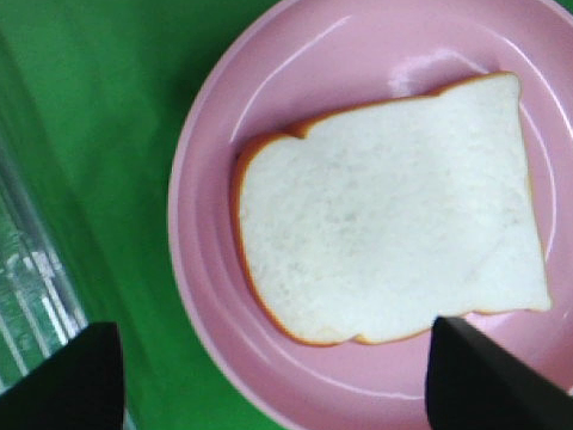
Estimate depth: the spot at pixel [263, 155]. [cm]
23.7 cm, roughly.
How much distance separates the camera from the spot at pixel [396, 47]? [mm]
Somewhere near 256 mm.
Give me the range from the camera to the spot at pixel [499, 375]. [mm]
Looks like 94 mm.
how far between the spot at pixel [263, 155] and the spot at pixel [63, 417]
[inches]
6.3 in
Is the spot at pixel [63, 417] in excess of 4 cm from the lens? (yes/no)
Yes.
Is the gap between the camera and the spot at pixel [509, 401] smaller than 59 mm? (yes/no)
No.
